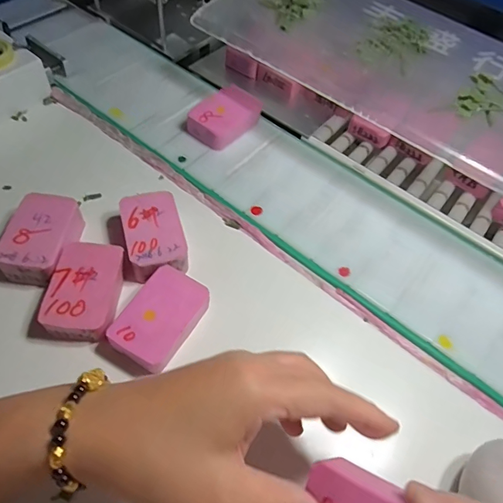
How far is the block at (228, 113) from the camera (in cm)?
43.1
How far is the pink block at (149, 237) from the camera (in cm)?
35.1
